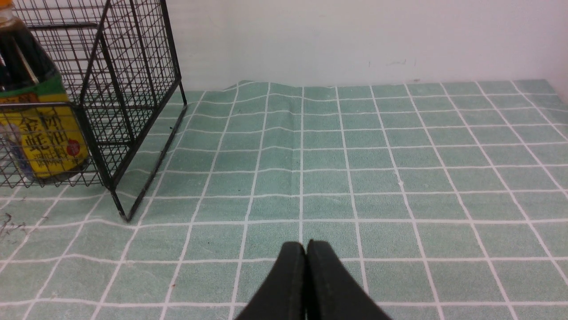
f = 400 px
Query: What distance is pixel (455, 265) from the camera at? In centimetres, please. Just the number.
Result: 31.7
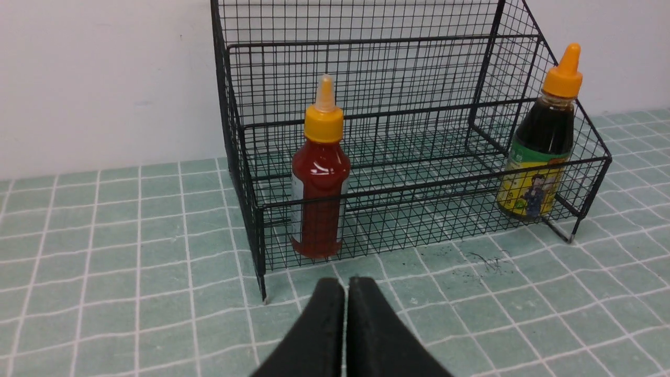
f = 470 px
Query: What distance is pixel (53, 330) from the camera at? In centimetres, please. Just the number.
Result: 41.4
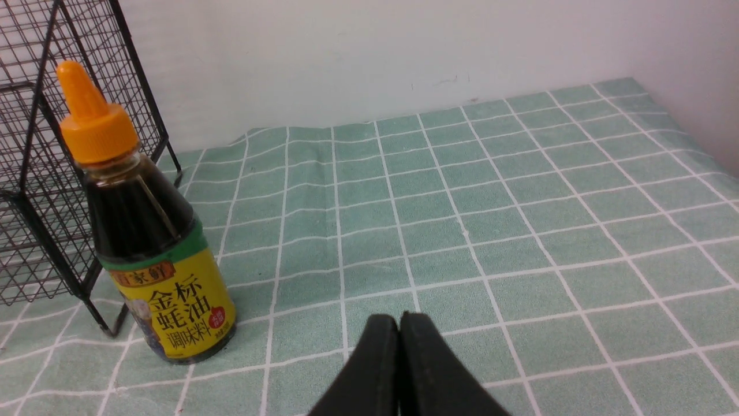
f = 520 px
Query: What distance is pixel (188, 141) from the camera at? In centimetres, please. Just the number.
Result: 57.2
